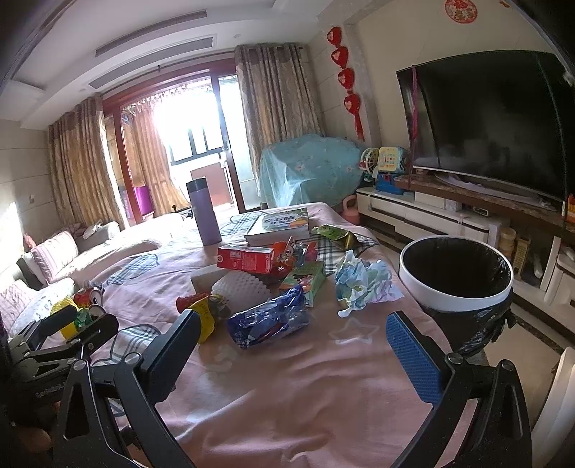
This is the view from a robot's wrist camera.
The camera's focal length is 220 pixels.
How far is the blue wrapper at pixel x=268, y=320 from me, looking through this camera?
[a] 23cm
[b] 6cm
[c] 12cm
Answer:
a
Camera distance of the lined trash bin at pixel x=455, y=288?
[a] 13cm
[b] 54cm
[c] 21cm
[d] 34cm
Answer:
d
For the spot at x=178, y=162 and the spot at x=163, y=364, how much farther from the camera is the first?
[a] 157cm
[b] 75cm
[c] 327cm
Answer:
c
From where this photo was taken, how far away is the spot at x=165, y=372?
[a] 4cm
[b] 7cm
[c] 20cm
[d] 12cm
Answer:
b
